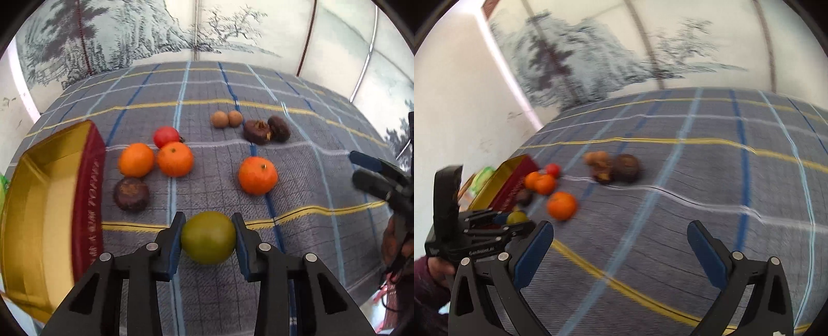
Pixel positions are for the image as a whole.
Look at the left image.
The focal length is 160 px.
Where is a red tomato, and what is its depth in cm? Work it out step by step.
Position in the image: (166, 136)
Edges: (152, 140), (177, 131)
Size in the image = √((177 − 152)² + (140 − 131)²) = 27 px
Physical size ≈ 3.1 cm
Distance = focal length × physical size / size in the image = 160 × 3.1 / 27 = 18.4 cm
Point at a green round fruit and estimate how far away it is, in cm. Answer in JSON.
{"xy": [208, 237], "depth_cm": 9.5}
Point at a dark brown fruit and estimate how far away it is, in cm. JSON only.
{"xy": [131, 194], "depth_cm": 13.5}
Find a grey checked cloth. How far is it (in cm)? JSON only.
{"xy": [207, 88], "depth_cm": 31.1}
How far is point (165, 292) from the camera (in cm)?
10.6
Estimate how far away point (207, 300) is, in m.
0.104
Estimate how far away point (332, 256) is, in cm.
11.7
